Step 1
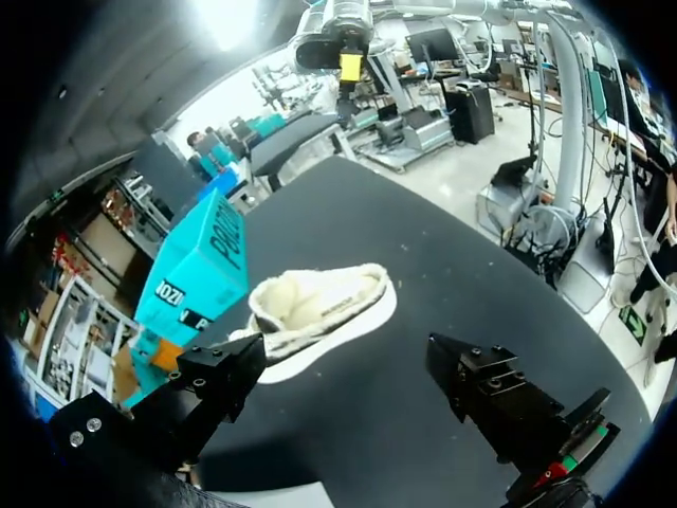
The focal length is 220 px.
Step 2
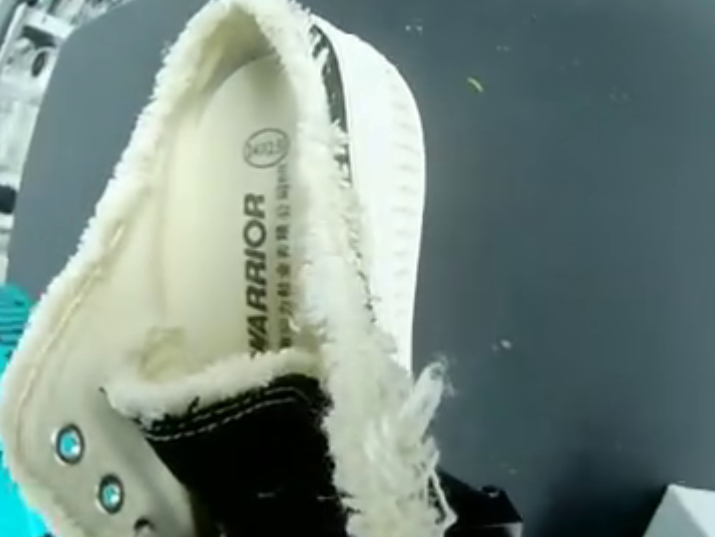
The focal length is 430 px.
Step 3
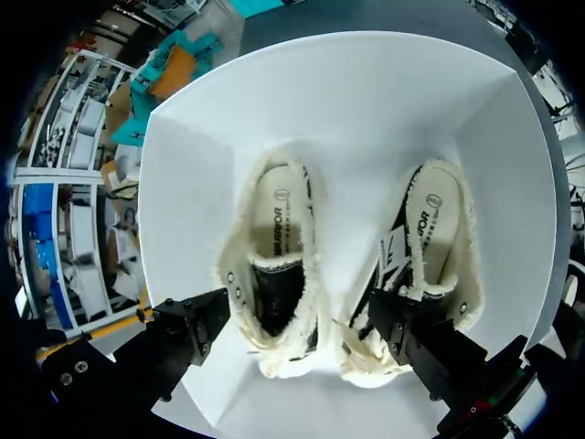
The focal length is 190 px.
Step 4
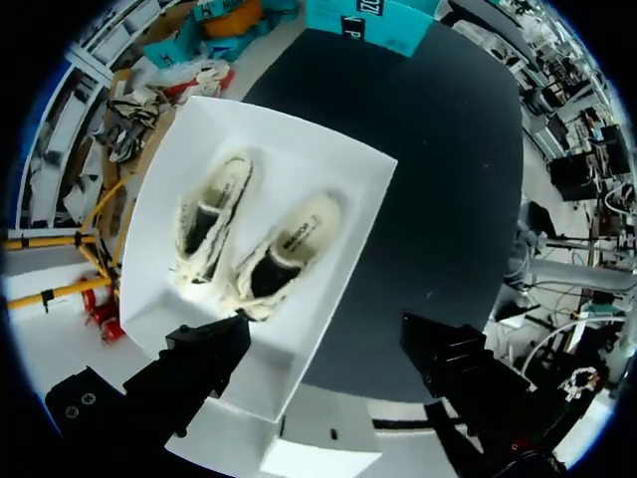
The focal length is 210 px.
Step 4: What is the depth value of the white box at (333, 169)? 32 cm
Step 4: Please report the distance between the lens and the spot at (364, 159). 24 cm
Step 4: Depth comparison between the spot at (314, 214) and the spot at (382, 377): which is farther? the spot at (382, 377)
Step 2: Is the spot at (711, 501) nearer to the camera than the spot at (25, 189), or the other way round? the spot at (711, 501)
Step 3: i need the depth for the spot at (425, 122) 15 cm
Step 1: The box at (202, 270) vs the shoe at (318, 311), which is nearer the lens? the shoe
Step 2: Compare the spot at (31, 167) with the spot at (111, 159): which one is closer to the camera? the spot at (111, 159)
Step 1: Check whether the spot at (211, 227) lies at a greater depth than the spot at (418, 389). yes
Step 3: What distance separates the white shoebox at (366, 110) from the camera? 15 cm
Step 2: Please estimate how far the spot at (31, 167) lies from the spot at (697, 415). 78 cm
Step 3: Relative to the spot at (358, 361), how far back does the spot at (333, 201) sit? 7 cm
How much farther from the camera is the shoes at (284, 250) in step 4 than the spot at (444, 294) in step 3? 21 cm
